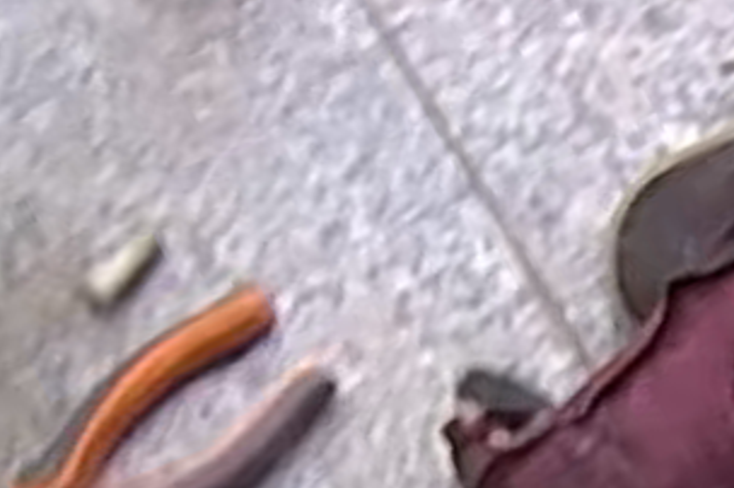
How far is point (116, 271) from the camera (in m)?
0.61
